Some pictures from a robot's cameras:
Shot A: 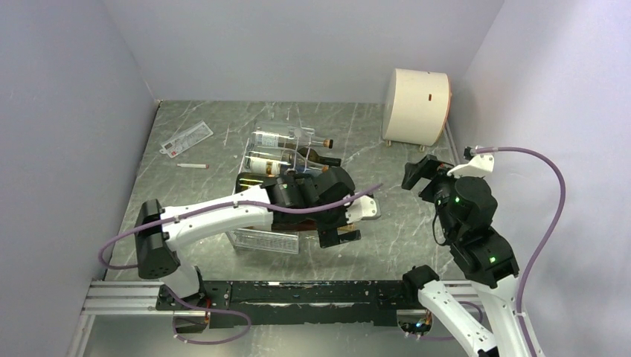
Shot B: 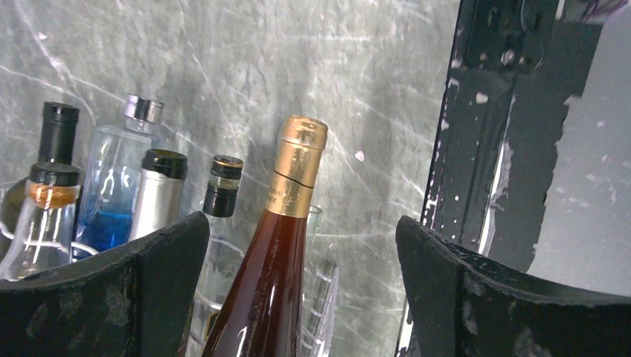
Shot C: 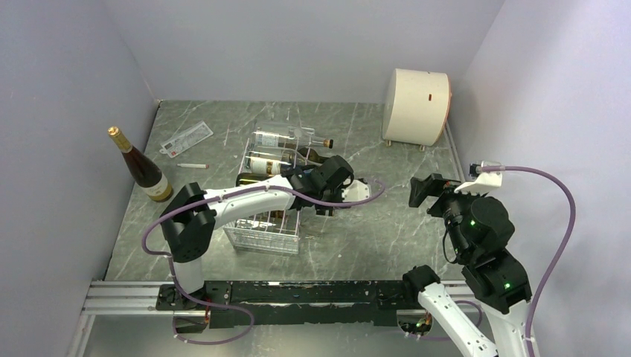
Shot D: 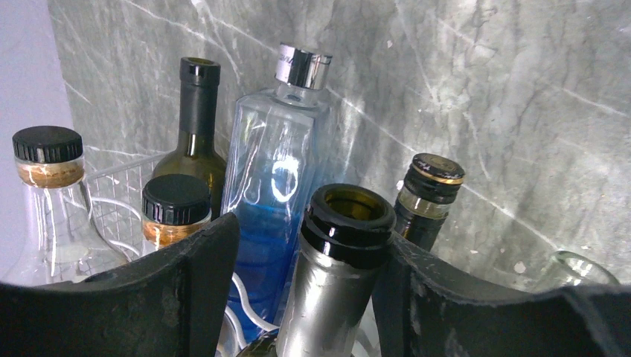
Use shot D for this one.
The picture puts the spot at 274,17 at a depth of twenty-five centimetres.
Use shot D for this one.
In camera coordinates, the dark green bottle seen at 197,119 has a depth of twenty-five centimetres.
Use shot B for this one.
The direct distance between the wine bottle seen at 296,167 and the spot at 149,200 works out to ten centimetres.
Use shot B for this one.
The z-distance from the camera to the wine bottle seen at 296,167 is twenty centimetres.
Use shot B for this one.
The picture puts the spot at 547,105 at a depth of thirty centimetres.
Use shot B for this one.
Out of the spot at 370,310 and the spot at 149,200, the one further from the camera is the spot at 370,310.
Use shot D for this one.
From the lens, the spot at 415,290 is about eight centimetres away.
